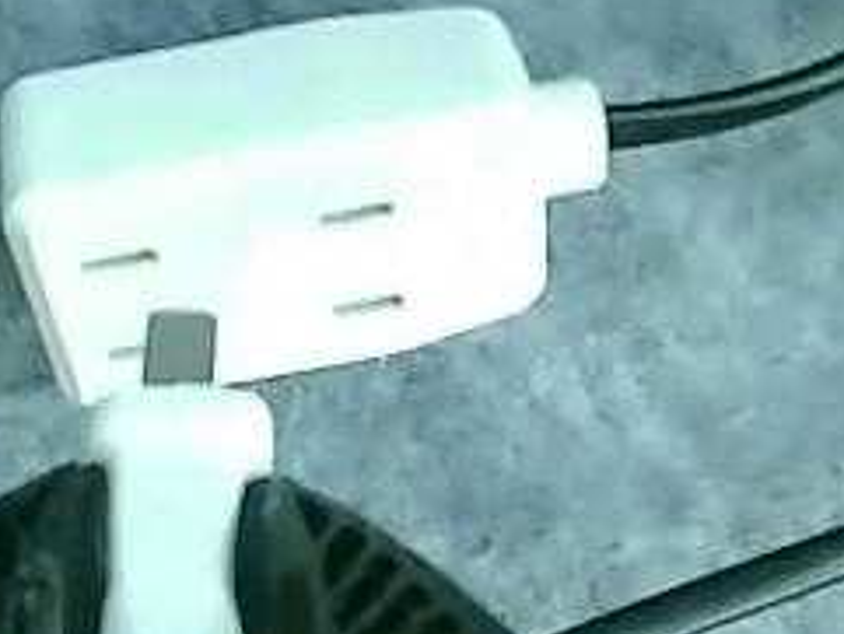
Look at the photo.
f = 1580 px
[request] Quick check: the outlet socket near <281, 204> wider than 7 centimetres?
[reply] Nope
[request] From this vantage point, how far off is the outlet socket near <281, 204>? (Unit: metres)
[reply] I'd say 0.142 metres.
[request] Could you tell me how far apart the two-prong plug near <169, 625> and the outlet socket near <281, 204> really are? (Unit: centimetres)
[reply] Roughly 4.1 centimetres in a straight line.
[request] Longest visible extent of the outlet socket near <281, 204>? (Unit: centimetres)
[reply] Looks like 5.6 centimetres.
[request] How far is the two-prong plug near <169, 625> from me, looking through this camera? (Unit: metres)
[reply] It's roughly 0.119 metres from the lens.
